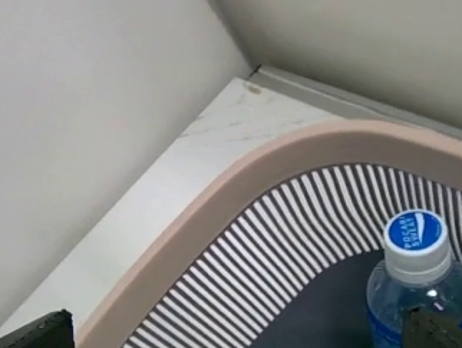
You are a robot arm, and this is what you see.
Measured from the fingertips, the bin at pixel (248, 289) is 0.191 metres away.
